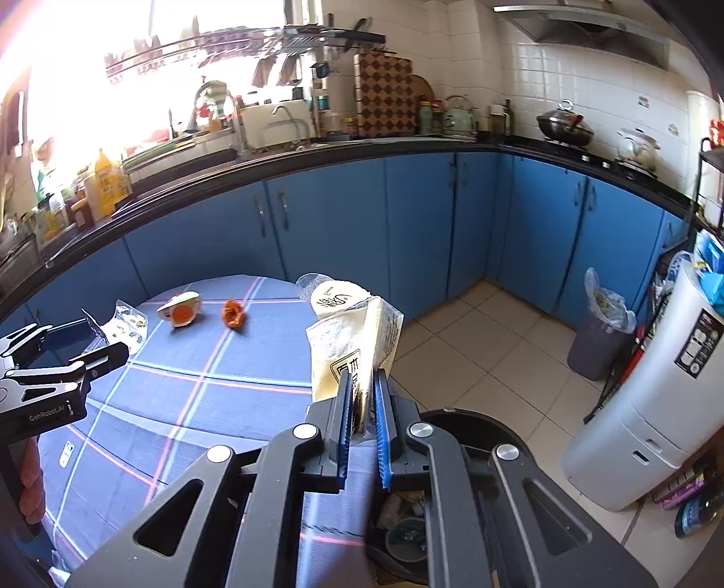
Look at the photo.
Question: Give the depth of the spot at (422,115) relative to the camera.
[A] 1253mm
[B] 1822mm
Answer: [A]

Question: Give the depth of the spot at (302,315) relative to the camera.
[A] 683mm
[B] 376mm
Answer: [B]

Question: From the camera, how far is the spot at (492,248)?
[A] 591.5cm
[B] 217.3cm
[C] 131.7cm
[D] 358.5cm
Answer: [C]

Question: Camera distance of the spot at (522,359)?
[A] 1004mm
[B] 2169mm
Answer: [A]

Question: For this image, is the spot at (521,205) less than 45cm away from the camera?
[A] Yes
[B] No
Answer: [B]

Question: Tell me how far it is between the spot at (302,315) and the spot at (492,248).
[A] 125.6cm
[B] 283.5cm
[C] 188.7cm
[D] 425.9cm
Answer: [A]

